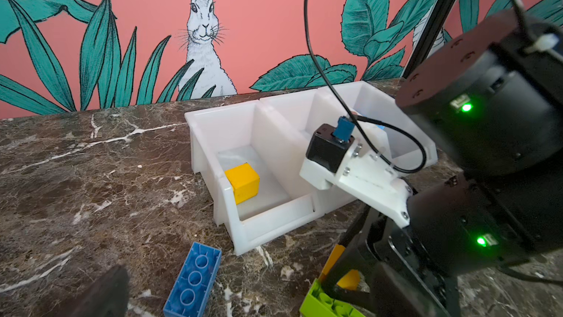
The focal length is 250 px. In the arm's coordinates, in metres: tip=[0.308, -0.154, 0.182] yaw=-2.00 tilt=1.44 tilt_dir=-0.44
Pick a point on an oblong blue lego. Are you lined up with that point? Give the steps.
Oblong blue lego: pixel (193, 292)
Going straight down, the gripper lands: below the picture
Error right in the picture ≈ -0.032 m
Error up in the picture ≈ 0.065 m
Picture right, in the arm's axes = (cos(yaw), sin(yaw)) = (cos(-2.00), sin(-2.00)) = (-0.416, -0.909)
Picture up, in the arm's axes = (-sin(yaw), cos(yaw)) = (0.909, -0.416)
Move = error right × picture right + error up × picture up = -0.032 × (-0.416, -0.909) + 0.065 × (0.909, -0.416) = (0.072, 0.002) m
Target = tip + move = (0.308, -0.154) + (0.072, 0.002) = (0.380, -0.152) m
Distance to move = √(0.072² + 0.002²) = 0.072 m
Lined up (within 0.02 m)? 0.072 ≥ 0.02, so no
